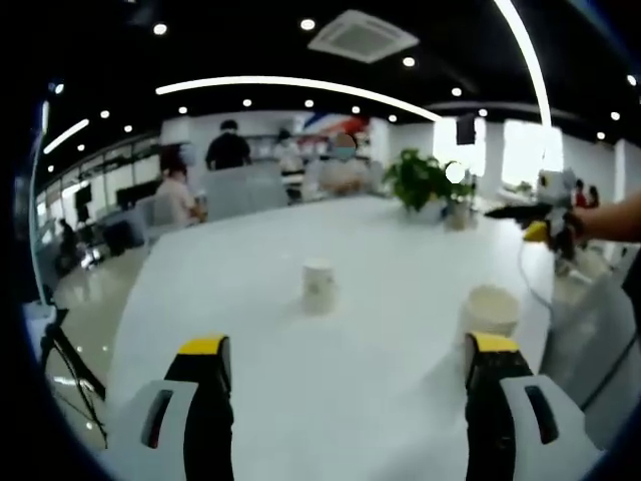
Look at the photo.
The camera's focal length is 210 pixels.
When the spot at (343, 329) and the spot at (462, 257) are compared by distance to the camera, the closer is the spot at (343, 329).
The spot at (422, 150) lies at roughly 568.0 cm from the camera.
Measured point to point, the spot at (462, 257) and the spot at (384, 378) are 44.9 cm apart.
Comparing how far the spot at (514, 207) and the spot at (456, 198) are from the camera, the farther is the spot at (456, 198).
